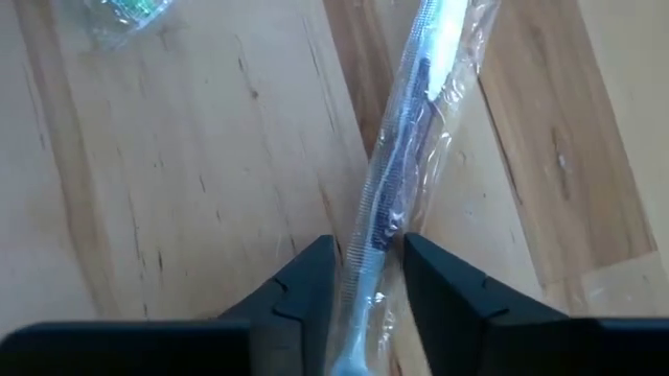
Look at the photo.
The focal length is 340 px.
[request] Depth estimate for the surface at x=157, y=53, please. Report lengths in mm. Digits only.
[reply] 100
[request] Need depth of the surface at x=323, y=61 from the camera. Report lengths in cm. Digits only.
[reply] 10.3
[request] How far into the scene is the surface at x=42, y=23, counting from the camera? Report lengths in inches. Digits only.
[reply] 3.9
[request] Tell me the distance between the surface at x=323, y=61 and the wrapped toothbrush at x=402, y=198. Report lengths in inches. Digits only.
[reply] 1.9
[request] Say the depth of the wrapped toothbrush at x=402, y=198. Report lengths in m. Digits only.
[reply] 0.100
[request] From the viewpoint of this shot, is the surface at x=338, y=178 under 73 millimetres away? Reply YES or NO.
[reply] NO
